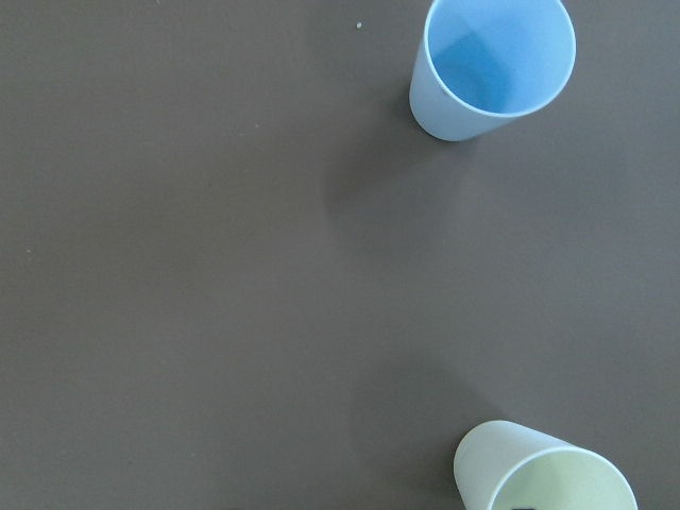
(1) The spot at (x=614, y=452) to the spot at (x=97, y=434), how far? Give it in centimetres.
Solution: 32.5 cm
(2) So how far is the spot at (x=623, y=342) from the spot at (x=567, y=317)? Give it in centimetres.
Solution: 4.1 cm
(3) What's the as-the-crow-flies distance from the spot at (x=551, y=226) to the spot at (x=81, y=260)? Give it in centimetres.
Solution: 29.6 cm
(4) Depth to the spot at (x=614, y=452), please. Give it in centimetres.
Solution: 31.9 cm
(5) The spot at (x=81, y=260) is less than 20 cm from camera, true?
Solution: No
(6) Is the spot at (x=441, y=149) less than 20 cm from the camera?
Solution: No
